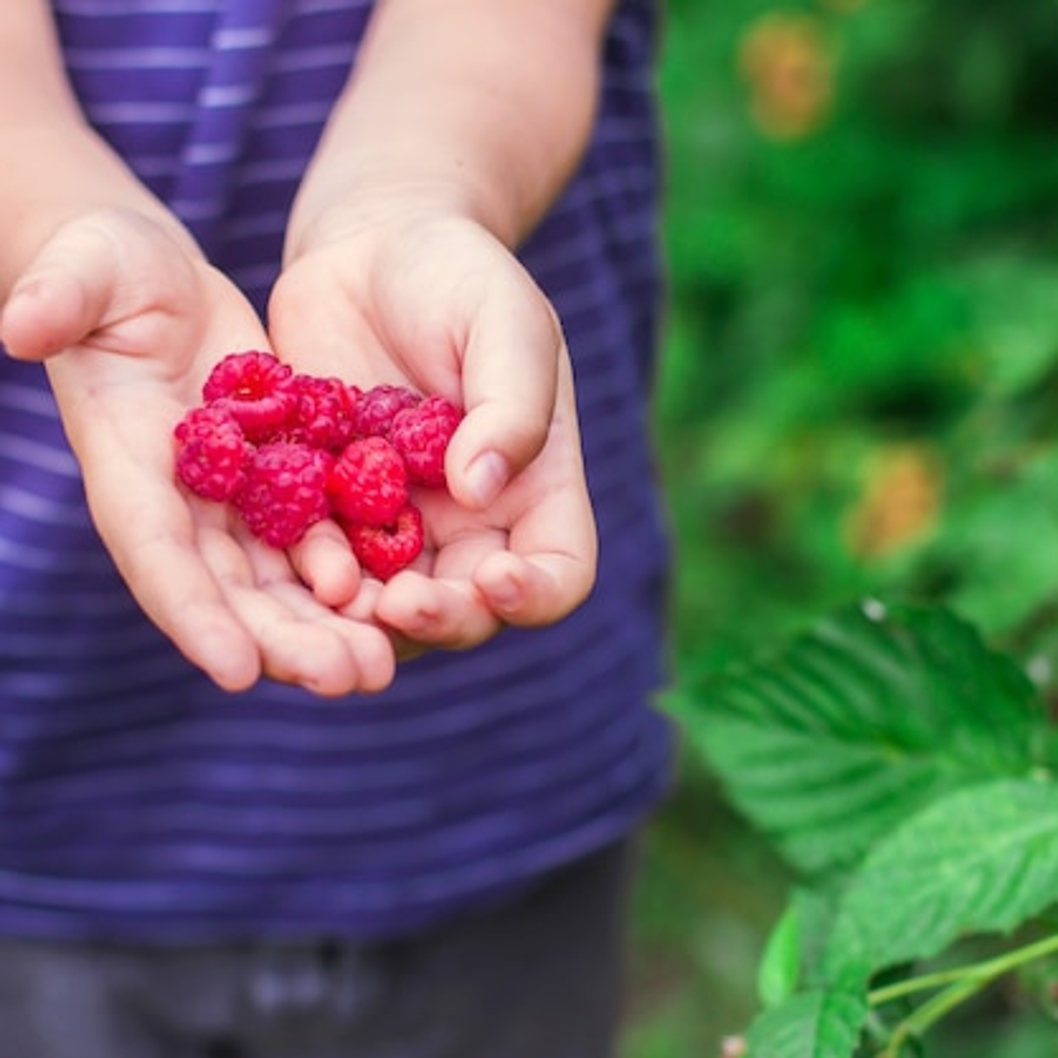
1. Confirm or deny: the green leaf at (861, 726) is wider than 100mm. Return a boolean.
false
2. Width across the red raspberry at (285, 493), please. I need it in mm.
21mm
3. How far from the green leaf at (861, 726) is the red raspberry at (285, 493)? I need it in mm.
144mm
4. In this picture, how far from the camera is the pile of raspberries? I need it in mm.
655mm
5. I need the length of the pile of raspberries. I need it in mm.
54mm
